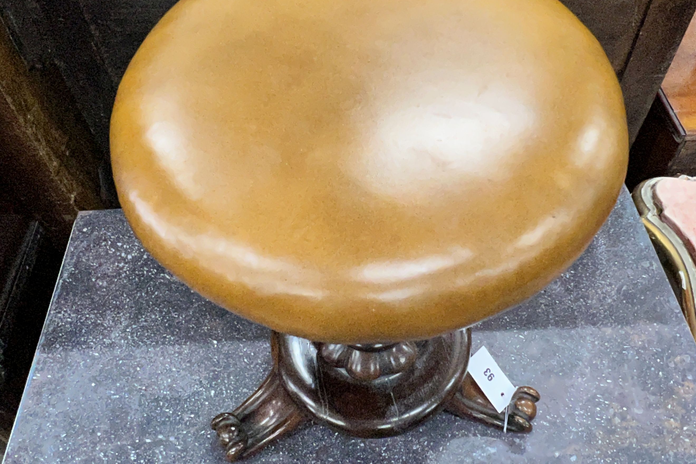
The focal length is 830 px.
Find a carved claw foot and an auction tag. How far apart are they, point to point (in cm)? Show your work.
Carved claw foot: at (486, 412), depth ≈ 88.3 cm
Auction tag: at (490, 379), depth ≈ 90.7 cm
Gap across the image ≈ 2.9 cm
Depth gap = 90.7 - 88.3 = 2.4 cm
Total distance = √(gap across the image² + depth gap²) = √(2.9² + 2.4²) = 3.8 cm
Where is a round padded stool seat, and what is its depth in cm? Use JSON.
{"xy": [368, 139], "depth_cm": 55.9}
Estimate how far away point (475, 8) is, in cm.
62.4
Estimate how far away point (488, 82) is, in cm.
58.4
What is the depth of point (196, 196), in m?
0.553
